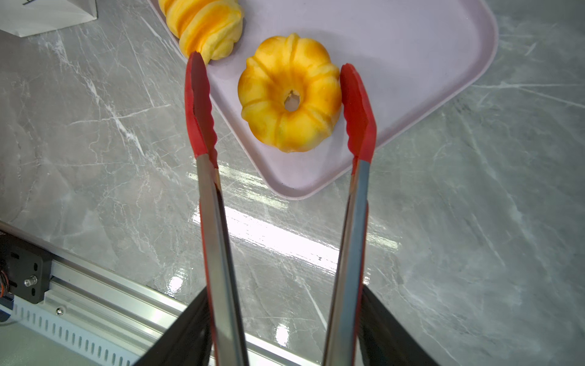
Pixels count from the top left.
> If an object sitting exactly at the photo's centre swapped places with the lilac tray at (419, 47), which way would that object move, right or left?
Right
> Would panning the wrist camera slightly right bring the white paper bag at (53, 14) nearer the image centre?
No
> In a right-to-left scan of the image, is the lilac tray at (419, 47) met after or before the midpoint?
Before
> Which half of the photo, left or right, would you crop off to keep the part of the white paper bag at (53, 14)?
Right
